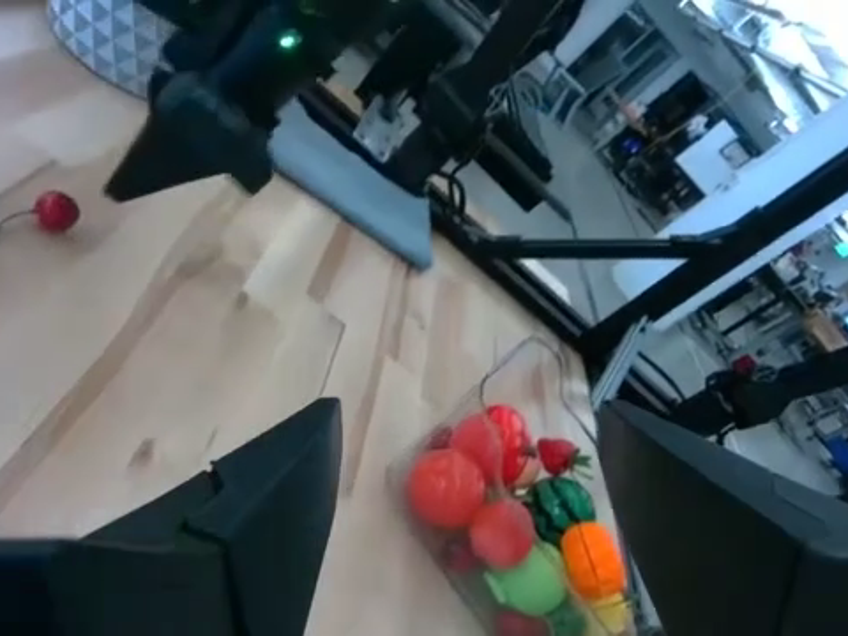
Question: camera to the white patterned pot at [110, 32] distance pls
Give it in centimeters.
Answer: ~43.0 centimeters

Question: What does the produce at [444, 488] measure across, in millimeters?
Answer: ~53 millimeters

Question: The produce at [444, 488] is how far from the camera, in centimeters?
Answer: ~38.8 centimeters

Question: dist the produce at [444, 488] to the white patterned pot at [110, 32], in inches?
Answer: ~16.5 inches

